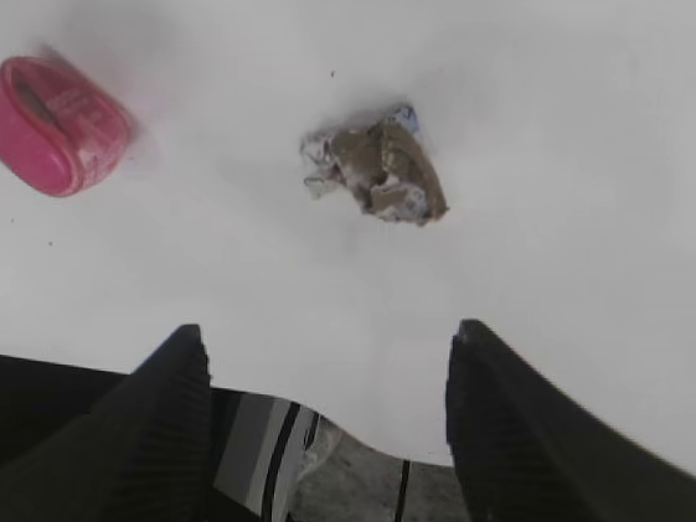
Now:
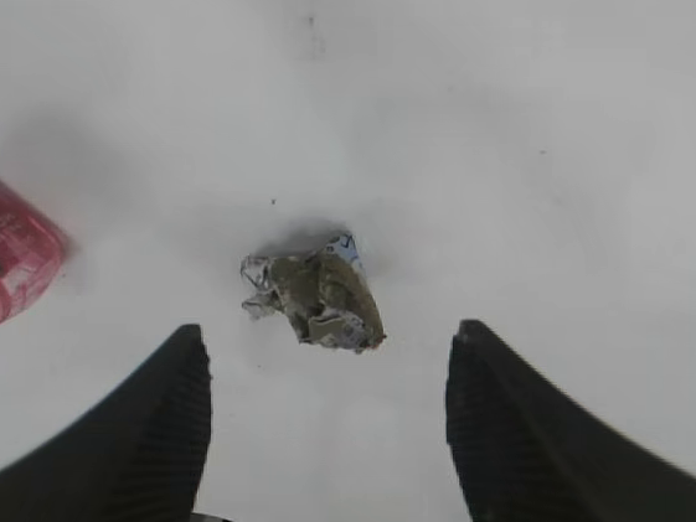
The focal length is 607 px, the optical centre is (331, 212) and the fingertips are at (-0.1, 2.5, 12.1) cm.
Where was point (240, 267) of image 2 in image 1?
[299, 145]
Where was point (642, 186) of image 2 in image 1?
out of view
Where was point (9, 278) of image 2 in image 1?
[82, 151]
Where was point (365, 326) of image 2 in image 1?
[428, 198]
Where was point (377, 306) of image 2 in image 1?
[439, 179]
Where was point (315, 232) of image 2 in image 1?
[376, 105]
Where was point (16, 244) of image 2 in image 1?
[85, 122]
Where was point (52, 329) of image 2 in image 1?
[123, 211]
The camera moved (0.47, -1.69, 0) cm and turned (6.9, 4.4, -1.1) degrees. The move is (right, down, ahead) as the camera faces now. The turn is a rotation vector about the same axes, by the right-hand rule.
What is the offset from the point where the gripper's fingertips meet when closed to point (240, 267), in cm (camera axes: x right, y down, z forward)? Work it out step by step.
Match in image 1: (299, 145)
Lens distortion: small
Corrected for the turn = (299, 145) rotated by (-6.9, -4.4, 1.1) degrees = (253, 217)
Disparity in y = 217 - 267 = -50 px
Pixels from centre = 217 - 212 = 5 px
Depth = (focal length * move down - pixels from centre * move ahead) / disparity = (607 * (-1.69) - 5 * 0) / (-50) = (-1025.83 - 0) / (-50) = -1025.83 / (-50) = 20.5 cm
Right of the camera = (x - centre x) * depth / focal length = (240 - 331) * 20.5 / 607 = -3.1 cm
Down from the camera = (y - centre y) * depth / focal length = (267 - 212) * 20.5 / 607 = 1.9 cm
Offset = (right, down, depth) - fingertips = (-3.1, 1.9, 20.5) - (-0.1, 2.5, 12.1) = (-3.0, -0.6, 8.4) cm
Between the fingers? no
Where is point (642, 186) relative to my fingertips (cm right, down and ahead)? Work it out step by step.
Match in image 1: out of view, so can't triangulate
Depth by eye ~ 19.3 cm
Right of the camera = (x - centre x) * depth / focal length = (642 - 331) * 19.3 / 607 = 9.9 cm
Down from the camera = (y - centre y) * depth / focal length = (186 - 212) * 19.3 / 607 = -0.8 cm
Offset = (right, down, depth) - fingertips = (9.9, -0.8, 19.3) - (-0.1, 2.5, 12.1) = (10.0, -3.3, 7.2) cm
Between the fingers? no
